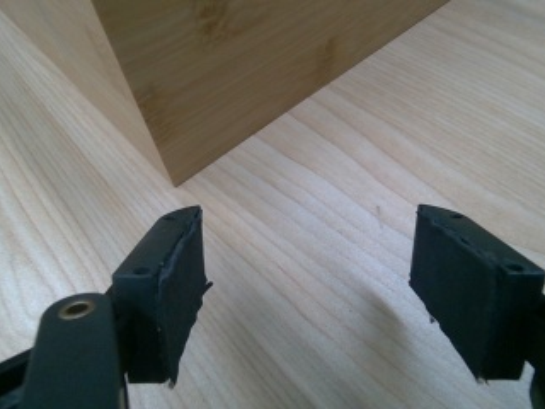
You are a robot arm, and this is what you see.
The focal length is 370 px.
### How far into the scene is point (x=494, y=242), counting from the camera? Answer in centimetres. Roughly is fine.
7 centimetres

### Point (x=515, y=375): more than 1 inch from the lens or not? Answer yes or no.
yes

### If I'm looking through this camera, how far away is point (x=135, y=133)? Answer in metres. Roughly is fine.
0.14 metres

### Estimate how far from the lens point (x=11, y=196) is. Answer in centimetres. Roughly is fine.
14 centimetres

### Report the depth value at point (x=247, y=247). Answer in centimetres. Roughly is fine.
13 centimetres

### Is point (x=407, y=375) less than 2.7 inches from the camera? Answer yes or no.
no

